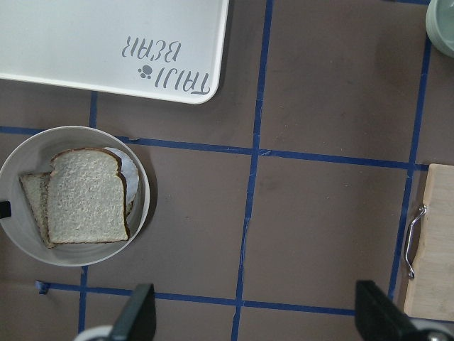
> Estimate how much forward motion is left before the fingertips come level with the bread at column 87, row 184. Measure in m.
0.307 m
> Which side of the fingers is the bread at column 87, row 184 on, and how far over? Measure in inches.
8.4 in left
